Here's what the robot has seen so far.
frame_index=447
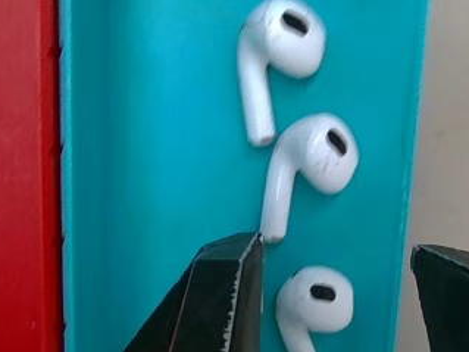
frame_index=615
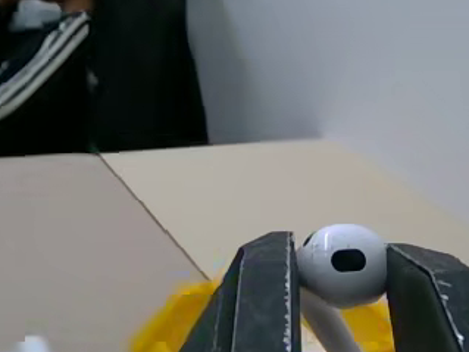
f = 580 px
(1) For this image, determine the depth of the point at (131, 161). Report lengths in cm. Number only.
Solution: 77.0
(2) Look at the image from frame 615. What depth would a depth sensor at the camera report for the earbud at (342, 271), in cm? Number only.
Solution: 9.3
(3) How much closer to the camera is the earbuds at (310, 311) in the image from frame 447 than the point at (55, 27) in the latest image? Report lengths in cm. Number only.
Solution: 104.6
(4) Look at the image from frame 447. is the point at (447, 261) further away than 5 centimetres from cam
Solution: Yes.
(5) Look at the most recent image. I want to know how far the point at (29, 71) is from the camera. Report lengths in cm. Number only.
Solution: 112.0
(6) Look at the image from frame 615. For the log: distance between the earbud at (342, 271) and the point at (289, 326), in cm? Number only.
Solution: 3.0
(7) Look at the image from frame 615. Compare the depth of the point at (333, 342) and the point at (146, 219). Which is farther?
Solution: point at (146, 219)
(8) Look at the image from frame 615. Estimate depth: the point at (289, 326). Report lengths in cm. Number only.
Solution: 6.6
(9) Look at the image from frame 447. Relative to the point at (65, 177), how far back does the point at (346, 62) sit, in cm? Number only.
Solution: 2.9
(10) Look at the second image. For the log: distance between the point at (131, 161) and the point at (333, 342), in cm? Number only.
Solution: 67.8
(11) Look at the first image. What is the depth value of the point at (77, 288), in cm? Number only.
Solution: 10.3
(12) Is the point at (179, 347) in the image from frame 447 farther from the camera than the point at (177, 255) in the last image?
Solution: No.
